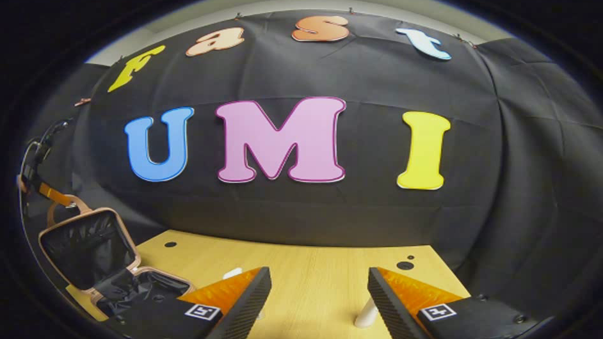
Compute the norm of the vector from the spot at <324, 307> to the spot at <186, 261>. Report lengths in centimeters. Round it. 49 centimeters
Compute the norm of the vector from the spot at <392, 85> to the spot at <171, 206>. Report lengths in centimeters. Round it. 92 centimeters
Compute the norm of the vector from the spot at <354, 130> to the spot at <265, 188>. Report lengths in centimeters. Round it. 32 centimeters
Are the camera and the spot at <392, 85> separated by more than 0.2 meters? yes
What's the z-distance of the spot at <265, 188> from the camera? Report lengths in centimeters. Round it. 58 centimeters
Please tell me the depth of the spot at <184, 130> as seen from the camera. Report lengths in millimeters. 546 millimeters
